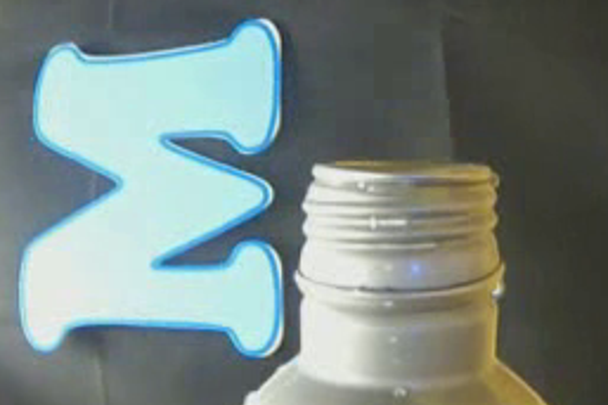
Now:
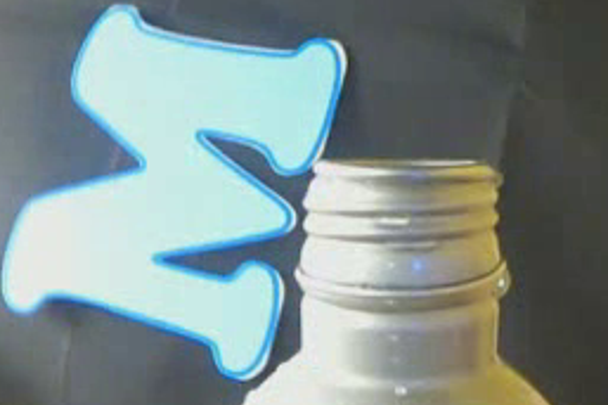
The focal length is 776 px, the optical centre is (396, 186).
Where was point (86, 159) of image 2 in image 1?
[69, 194]
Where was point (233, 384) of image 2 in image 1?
[249, 370]
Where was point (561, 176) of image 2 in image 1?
[508, 81]
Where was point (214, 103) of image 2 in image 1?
[169, 107]
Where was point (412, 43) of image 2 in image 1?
[334, 0]
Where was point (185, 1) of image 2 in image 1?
[118, 23]
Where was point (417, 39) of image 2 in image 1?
out of view
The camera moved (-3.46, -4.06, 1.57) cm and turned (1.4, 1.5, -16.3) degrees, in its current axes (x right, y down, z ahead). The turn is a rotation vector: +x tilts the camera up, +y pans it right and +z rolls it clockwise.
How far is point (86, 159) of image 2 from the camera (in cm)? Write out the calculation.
Same point in image 1: (69, 194)
Lens distortion: too large to triangulate
Depth by eye ≈ 67.8 cm
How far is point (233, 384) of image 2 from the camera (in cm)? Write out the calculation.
Same point in image 1: (249, 370)
Lens distortion: too large to triangulate
Depth by eye ≈ 60.0 cm
